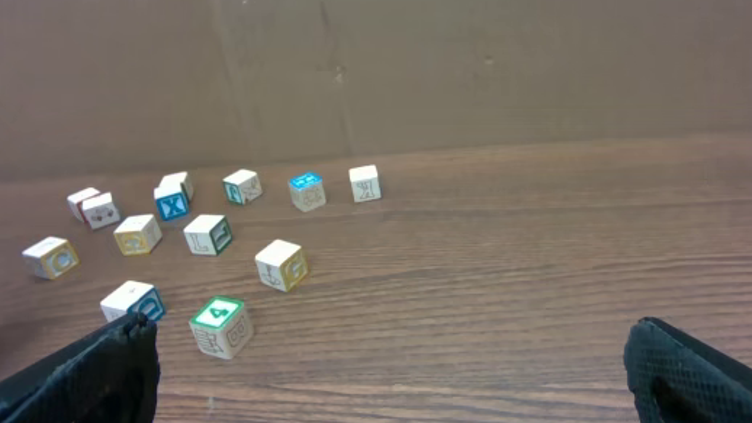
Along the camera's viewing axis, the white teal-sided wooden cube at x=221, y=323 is 33.5 cm out.
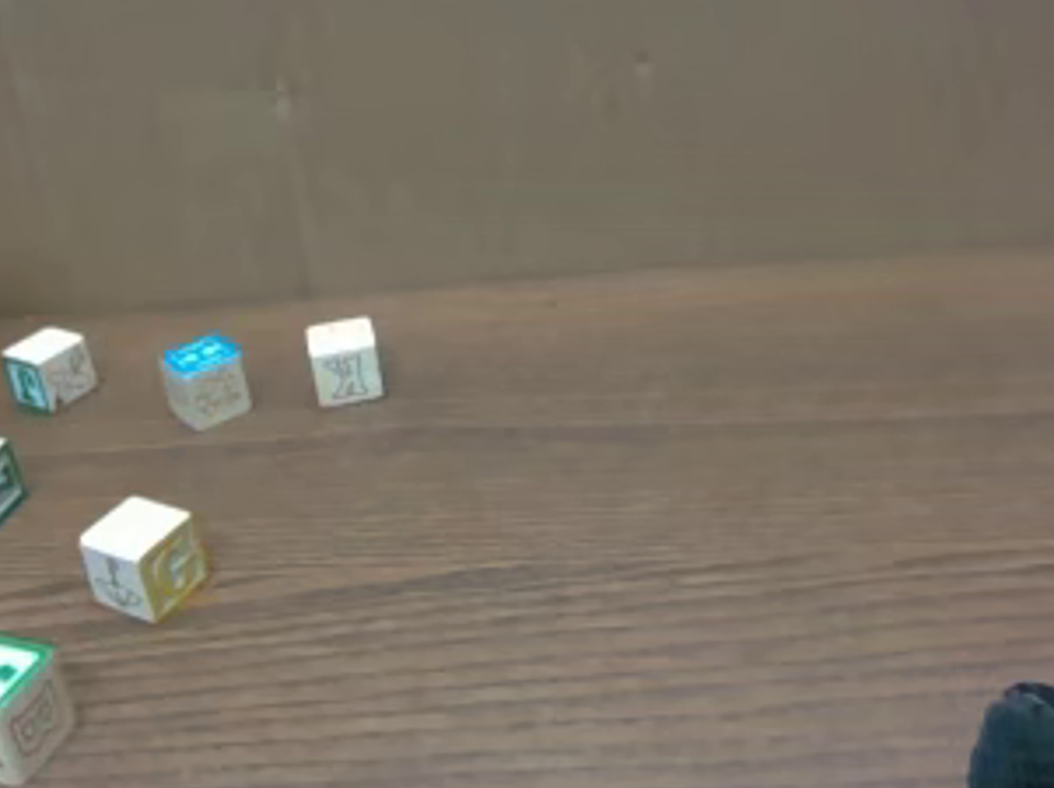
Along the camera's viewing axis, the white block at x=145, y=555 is 39.5 cm out.
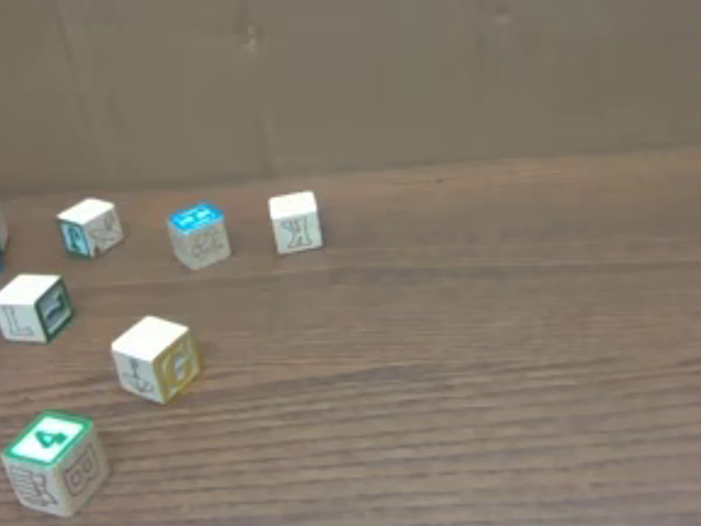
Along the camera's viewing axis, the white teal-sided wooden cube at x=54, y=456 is 33.5 cm out.
